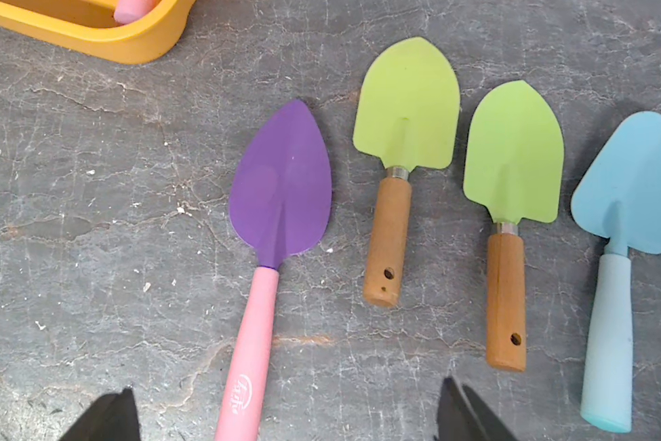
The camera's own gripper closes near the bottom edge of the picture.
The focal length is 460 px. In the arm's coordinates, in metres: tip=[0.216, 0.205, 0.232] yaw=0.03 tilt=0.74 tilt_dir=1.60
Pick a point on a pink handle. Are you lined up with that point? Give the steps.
Pink handle: at (245, 388)
Where the gripper would land, going straight down: (280, 348)
Gap right in the picture: about -0.022 m
Gap up in the picture: about -0.019 m
Picture right, in the arm's axes = (cos(yaw), sin(yaw)) = (cos(0.03), sin(0.03)) = (1.000, 0.030)
Picture up, in the arm's axes = (-sin(yaw), cos(yaw)) = (-0.030, 1.000)
Move = gap right * picture right + gap up * picture up = -0.022 * (1.000, 0.030) + (-0.019) * (-0.030, 1.000) = (-0.021, -0.020) m
New position = tip + move = (0.216, 0.205) + (-0.021, -0.020) = (0.195, 0.185) m
Length of the move = sqrt((-0.021)^2 + (-0.020)^2) = 0.029 m
Lined up (within 0.02 m)? 0.029 >= 0.02, so no
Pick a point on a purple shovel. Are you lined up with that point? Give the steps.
Purple shovel: at (281, 193)
Where the gripper would land, going straight down: (280, 348)
Gap right in the picture: about 0.000 m
Gap up in the picture: about 0.098 m
Picture right, in the arm's axes = (cos(yaw), sin(yaw)) = (cos(0.03), sin(0.03)) = (1.000, 0.030)
Picture up, in the arm's axes = (-sin(yaw), cos(yaw)) = (-0.030, 1.000)
Move = gap right * picture right + gap up * picture up = 0.000 * (1.000, 0.030) + 0.098 * (-0.030, 1.000) = (-0.003, 0.098) m
New position = tip + move = (0.216, 0.205) + (-0.003, 0.098) = (0.213, 0.303) m
Length of the move = sqrt((-0.003)^2 + 0.098^2) = 0.098 m
Lined up (within 0.02 m)? 0.098 >= 0.02, so no
